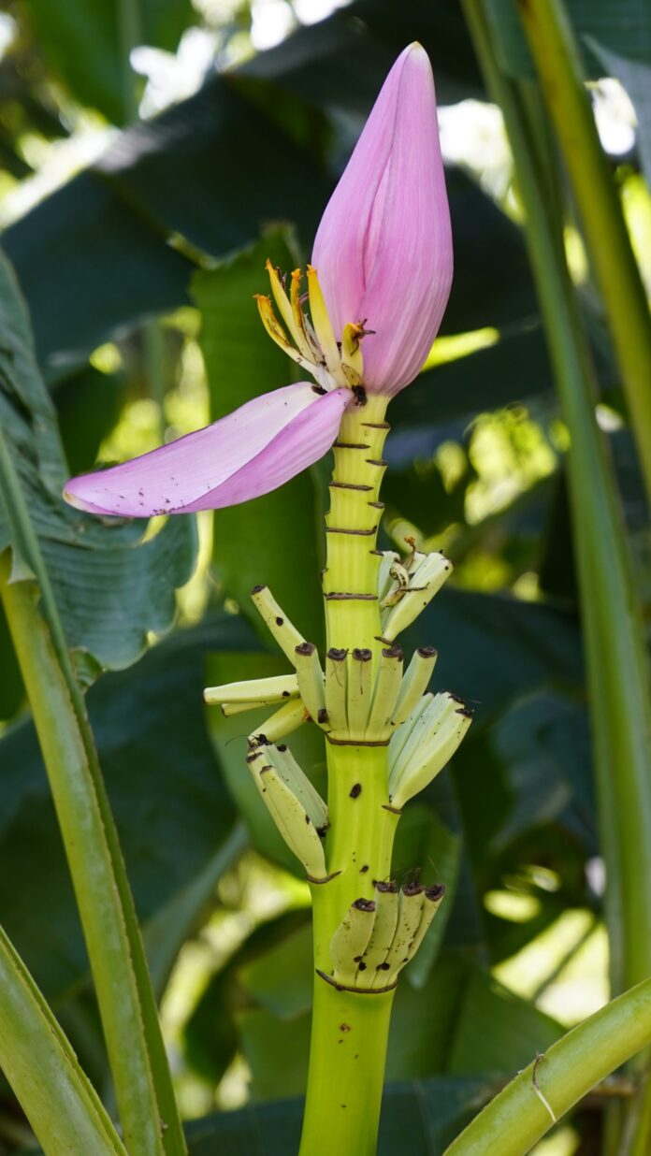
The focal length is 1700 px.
Q: need width of the unripe banana at pixel (292, 821)
I need it in meters.
A: 0.012 m.
Q: the banana bunch at pixel (349, 715) how wide
a: 0.164 m
b: 0.094 m
A: b
Q: Please tell me how long the purple-pink petal at pixel (392, 231) is.
a: 0.127 m
b: 0.247 m
A: a
Q: Can u tell how long the yellow stamen at pixel (323, 326) is
a: 0.069 m
b: 0.045 m
A: b
Q: How far apart, point to point, are the unripe banana at pixel (292, 821) and the yellow stamen at pixel (323, 326)?
a: 0.181 m
b: 0.029 m
c: 0.098 m
d: 0.053 m
A: a
